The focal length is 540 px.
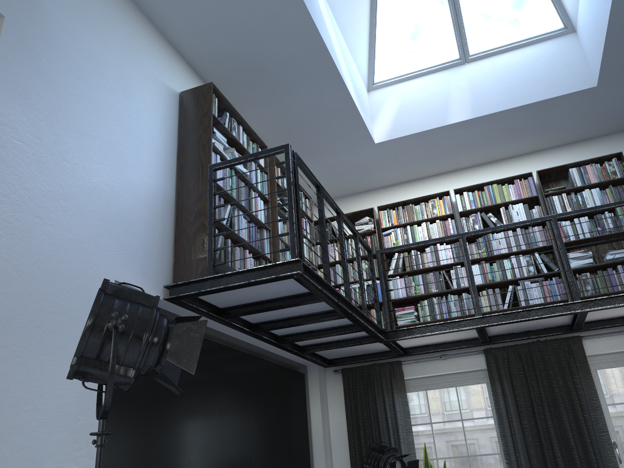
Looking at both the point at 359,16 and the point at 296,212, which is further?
the point at 359,16

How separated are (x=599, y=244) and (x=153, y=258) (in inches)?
179

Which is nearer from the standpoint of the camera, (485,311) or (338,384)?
(485,311)

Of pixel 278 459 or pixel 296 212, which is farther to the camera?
pixel 278 459

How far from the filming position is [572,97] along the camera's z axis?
212 inches

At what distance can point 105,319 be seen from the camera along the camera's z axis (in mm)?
1926

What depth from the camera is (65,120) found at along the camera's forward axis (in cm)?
296

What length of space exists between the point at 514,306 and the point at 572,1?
3106mm

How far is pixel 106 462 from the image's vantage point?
2.86 m

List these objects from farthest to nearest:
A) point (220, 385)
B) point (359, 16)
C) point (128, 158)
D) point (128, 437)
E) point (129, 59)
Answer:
point (359, 16) → point (220, 385) → point (129, 59) → point (128, 158) → point (128, 437)

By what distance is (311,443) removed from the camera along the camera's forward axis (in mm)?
5603

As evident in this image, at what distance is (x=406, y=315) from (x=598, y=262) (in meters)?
2.05

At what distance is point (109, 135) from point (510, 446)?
4539mm

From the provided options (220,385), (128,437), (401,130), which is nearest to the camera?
(128,437)

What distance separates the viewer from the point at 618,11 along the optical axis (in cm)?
437

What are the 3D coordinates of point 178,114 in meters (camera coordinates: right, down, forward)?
(-1.04, -0.76, 4.19)

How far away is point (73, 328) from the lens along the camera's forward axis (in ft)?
8.81

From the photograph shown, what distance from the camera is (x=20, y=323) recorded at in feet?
7.86

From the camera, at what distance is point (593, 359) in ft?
17.7

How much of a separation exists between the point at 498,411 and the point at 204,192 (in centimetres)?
367

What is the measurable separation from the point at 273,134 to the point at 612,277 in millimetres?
3631

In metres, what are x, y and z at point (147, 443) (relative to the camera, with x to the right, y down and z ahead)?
(-0.97, 1.37, 3.20)

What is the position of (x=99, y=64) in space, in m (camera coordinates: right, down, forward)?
(-1.32, -0.92, 3.36)
